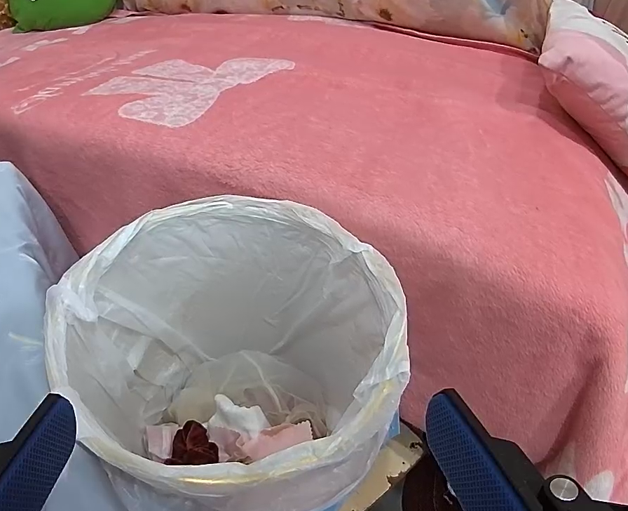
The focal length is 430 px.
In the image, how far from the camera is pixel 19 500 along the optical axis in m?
0.06

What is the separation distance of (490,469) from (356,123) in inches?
16.66

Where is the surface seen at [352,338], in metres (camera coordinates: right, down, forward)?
(0.033, 0.070, 0.364)

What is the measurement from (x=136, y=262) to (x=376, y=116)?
306 mm

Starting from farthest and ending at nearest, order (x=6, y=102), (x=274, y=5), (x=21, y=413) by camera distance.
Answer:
(x=274, y=5)
(x=6, y=102)
(x=21, y=413)

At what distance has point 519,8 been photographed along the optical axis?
710mm

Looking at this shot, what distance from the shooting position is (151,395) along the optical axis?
0.40 meters

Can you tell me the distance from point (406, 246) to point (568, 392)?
193 millimetres

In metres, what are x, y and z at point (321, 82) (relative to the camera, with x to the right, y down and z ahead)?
(0.015, -0.231, 0.551)

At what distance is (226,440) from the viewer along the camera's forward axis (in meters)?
0.37

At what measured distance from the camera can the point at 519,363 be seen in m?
0.33

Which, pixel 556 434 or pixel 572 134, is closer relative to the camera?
pixel 556 434

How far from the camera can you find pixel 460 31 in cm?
79.9

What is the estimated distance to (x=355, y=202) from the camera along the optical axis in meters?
0.35

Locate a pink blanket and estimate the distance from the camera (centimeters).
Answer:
(387,171), 38.4 centimeters

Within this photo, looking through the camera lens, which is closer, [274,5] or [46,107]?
[46,107]

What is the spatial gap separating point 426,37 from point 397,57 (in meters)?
0.22

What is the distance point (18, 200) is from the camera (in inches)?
15.74
